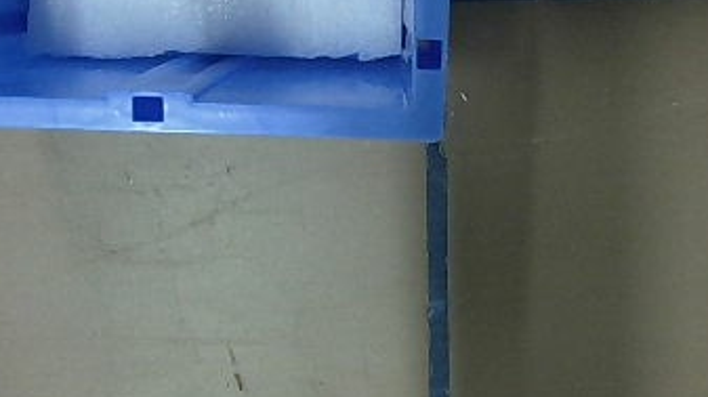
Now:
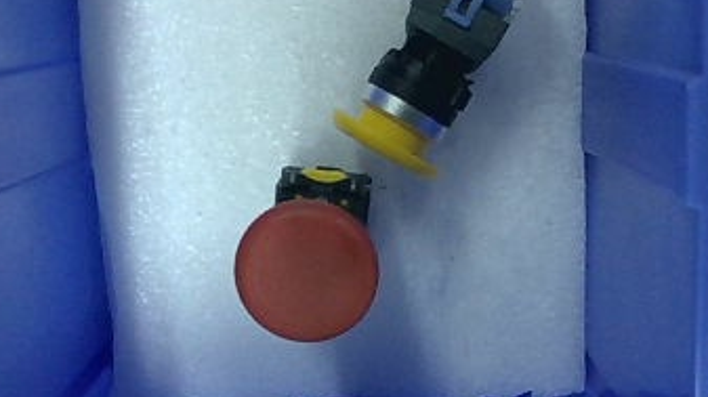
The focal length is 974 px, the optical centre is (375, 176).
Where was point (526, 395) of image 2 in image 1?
[354, 55]
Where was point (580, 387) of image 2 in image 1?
[397, 50]
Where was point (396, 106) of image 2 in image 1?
out of view
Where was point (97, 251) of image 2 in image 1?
out of view
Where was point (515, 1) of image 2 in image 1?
out of view
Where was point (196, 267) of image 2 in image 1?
out of view
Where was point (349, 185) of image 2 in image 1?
out of view
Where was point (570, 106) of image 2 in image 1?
out of view
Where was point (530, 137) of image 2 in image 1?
out of view
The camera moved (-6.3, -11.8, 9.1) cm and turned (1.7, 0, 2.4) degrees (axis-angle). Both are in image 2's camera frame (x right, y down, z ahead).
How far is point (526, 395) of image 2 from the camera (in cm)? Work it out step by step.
In image 1: (354, 55)
Lens distortion: small
Without the rotation = (354, 55) rotated by (-1.7, 0, -2.4) degrees = (350, 85)
Parallax in y = 85 - 395 = -310 px
Pixels from centre = 85 - 176 = -91 px
Depth = (focal length · move down - pixels from centre · move ahead) / parallax = (974 · (-11.8) - (-91) · 9.1) / (-310) = (-11493.2 - (-828.1)) / (-310) = -10665.1 / (-310) = 34.4 cm
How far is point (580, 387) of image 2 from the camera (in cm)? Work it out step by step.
In image 1: (397, 50)
Lens distortion: small
Without the rotation = (397, 50) rotated by (-1.7, 0, -2.4) degrees = (392, 78)
Parallax in y = 78 - 387 = -309 px
Pixels from centre = 78 - 176 = -98 px
Depth = (focal length · move down - pixels from centre · move ahead) / parallax = (974 · (-11.8) - (-98) · 9.1) / (-309) = (-11493.2 - (-891.8)) / (-309) = -10601.4 / (-309) = 34.3 cm
